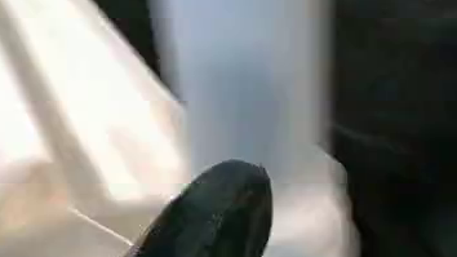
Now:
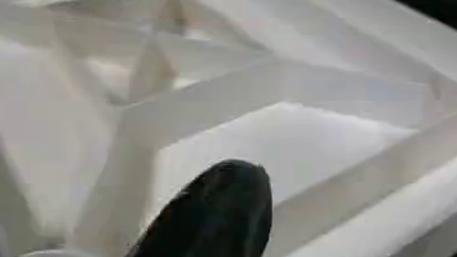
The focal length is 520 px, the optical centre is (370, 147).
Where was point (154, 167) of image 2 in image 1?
out of view
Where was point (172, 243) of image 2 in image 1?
on the gripper
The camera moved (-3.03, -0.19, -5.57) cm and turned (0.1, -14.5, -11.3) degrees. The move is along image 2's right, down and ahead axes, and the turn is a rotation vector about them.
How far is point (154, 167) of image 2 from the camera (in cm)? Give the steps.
Same point in image 1: out of view, so can't triangulate
Estimated depth ≈ 28.3 cm
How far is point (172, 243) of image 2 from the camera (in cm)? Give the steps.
Same point in image 1: it moves with the camera, so can't triangulate
Estimated depth ≈ 6.8 cm
